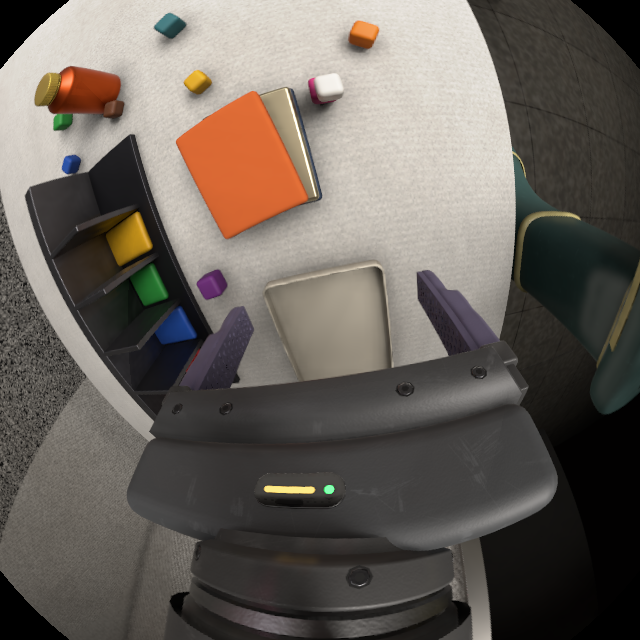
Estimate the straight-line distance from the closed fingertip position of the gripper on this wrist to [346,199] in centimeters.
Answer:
17.7

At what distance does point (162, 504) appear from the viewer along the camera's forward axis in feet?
0.129

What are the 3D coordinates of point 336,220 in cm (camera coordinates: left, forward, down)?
(-2.0, 28.2, -12.2)

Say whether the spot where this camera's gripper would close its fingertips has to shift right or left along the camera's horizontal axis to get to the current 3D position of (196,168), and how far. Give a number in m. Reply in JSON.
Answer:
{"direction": "left", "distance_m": 0.139}

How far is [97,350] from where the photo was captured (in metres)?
0.251

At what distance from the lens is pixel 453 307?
0.099 m

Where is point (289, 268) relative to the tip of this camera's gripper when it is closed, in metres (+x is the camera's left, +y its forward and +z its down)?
(0.047, 0.167, -0.057)

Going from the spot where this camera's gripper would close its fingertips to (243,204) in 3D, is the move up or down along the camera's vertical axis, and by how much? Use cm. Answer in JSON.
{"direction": "up", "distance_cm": 11.0}

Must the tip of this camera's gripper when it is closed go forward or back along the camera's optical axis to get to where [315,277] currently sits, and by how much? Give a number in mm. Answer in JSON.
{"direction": "forward", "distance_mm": 148}

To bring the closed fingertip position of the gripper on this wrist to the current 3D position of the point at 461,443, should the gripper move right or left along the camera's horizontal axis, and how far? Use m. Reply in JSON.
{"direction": "right", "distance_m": 0.023}

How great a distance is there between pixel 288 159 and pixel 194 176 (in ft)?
0.345

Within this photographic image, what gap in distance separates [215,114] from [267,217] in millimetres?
133

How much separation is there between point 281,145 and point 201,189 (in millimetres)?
98

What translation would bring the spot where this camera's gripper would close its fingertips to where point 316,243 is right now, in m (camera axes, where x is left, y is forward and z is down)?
(0.011, 0.147, -0.085)

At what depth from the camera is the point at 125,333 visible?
283mm

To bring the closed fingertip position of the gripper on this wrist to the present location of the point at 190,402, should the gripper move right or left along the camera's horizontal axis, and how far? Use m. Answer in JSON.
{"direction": "left", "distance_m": 0.049}

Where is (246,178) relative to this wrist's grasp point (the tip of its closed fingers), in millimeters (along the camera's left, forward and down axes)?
(81, 62, -133)

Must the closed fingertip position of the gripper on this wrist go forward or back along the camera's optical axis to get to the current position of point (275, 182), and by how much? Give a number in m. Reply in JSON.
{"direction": "forward", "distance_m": 0.065}

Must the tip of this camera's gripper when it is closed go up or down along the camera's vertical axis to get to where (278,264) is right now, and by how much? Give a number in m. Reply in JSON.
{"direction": "up", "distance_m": 0.062}

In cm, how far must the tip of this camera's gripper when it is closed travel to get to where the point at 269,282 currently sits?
18.7
